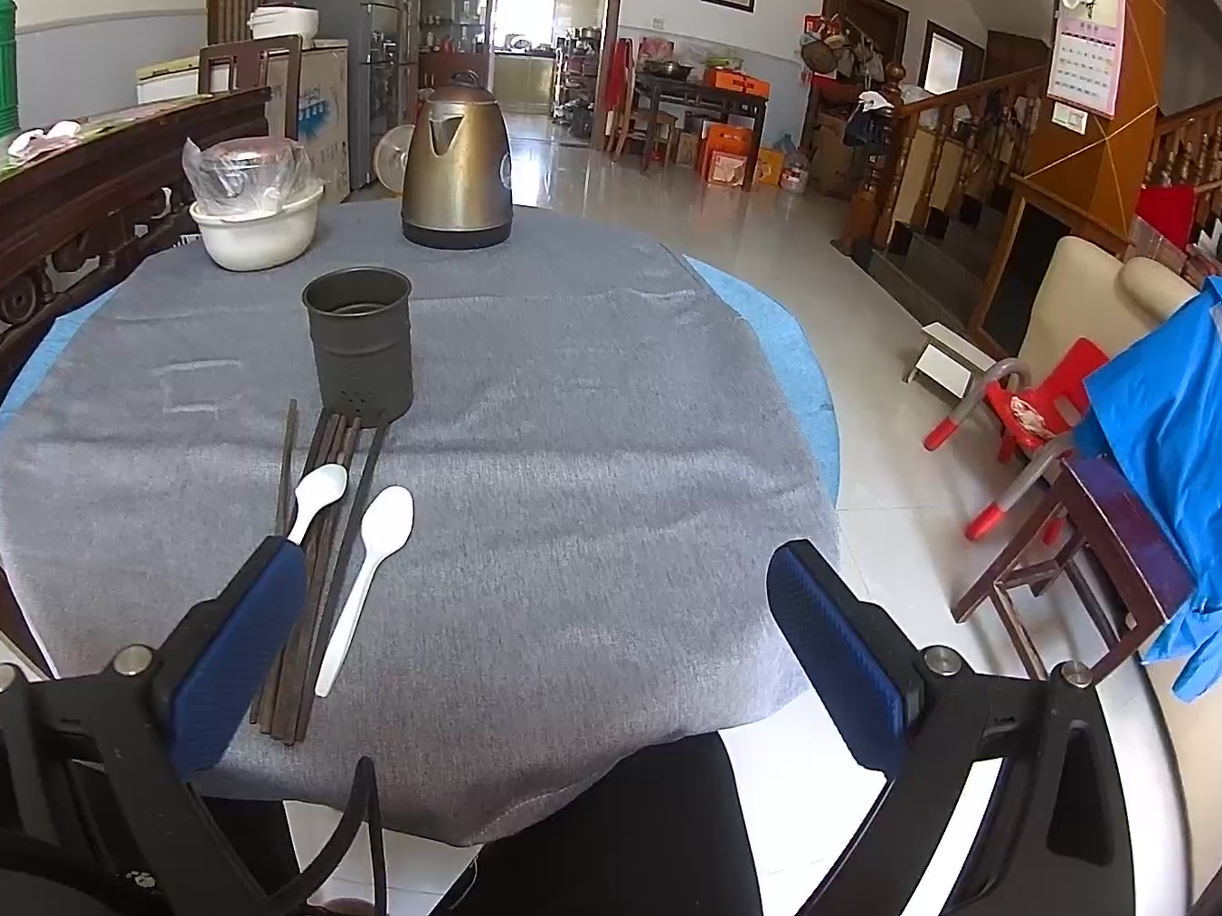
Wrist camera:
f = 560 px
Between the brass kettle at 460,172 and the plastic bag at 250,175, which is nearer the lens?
The plastic bag, by the look of it.
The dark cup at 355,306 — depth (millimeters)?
Somewhere near 387 millimeters.
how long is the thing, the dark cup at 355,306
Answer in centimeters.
About 10.7 centimeters.
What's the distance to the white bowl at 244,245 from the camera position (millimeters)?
Around 595 millimeters.
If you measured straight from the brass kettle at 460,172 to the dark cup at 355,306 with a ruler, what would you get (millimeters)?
Around 346 millimeters, point to point.
